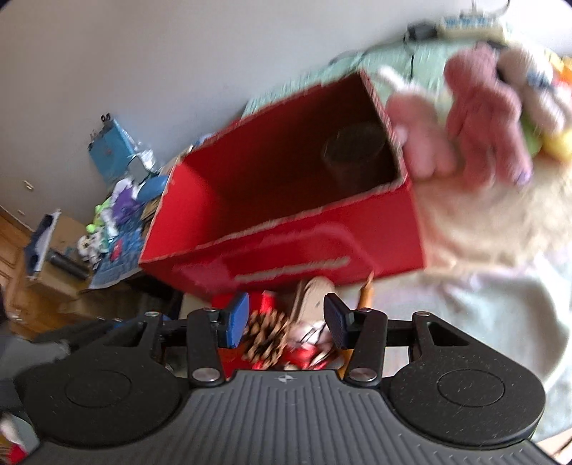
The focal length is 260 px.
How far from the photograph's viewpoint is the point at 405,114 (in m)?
0.239

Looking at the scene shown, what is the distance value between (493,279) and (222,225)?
36.8 centimetres

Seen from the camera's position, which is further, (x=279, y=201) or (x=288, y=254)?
(x=279, y=201)

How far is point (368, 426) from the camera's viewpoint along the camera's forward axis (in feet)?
0.128

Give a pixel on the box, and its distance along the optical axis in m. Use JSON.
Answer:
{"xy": [286, 229], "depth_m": 0.192}

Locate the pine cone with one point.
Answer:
(266, 338)

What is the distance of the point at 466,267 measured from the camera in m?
0.187

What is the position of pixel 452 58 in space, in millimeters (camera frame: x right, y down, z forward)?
(153, -160, 174)

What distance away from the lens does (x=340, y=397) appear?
0.048 meters

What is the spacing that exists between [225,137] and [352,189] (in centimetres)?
17.7

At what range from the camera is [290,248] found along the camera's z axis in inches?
8.39

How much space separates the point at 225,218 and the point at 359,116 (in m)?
0.255

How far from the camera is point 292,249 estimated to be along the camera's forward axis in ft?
0.707

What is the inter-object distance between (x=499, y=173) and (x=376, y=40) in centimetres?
53.4

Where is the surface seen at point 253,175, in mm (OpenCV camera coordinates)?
(-50, -80, 376)

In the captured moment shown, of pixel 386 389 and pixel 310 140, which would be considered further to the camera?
pixel 310 140

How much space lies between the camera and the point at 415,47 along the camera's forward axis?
1.396 feet

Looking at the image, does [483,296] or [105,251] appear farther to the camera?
[105,251]

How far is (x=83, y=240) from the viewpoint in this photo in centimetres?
73.0
